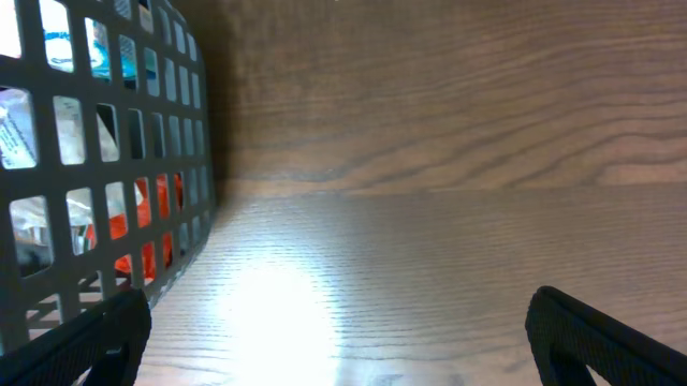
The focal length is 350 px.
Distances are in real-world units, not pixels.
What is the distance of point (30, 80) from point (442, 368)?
0.369m

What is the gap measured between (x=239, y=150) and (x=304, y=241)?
0.342ft

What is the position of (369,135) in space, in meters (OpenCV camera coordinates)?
(0.026, -0.050, 0.314)

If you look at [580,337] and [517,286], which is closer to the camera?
[580,337]

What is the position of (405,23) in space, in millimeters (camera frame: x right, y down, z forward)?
(56, -145, 299)

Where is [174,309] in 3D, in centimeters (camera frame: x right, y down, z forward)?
(-16.7, 11.9, 34.9)

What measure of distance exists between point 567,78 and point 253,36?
0.275 meters

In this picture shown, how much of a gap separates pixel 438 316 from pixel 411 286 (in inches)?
1.56

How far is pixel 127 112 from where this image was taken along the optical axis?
18.6 cm

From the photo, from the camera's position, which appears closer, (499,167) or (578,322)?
(578,322)

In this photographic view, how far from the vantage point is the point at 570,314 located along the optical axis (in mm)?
75

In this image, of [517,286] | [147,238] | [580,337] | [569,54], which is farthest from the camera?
[517,286]

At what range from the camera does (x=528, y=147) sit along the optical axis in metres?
0.306

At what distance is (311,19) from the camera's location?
30.4 cm

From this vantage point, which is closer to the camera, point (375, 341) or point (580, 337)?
point (580, 337)

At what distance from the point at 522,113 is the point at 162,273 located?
1.010ft

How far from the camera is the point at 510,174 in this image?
31.0cm

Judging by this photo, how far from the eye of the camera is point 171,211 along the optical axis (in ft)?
0.766

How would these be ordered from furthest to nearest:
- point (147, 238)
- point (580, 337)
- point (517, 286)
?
point (517, 286) → point (147, 238) → point (580, 337)

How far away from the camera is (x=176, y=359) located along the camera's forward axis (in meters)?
0.356

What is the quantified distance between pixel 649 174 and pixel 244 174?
362 mm

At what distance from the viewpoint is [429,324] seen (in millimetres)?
333

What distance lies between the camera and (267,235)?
1.090 ft
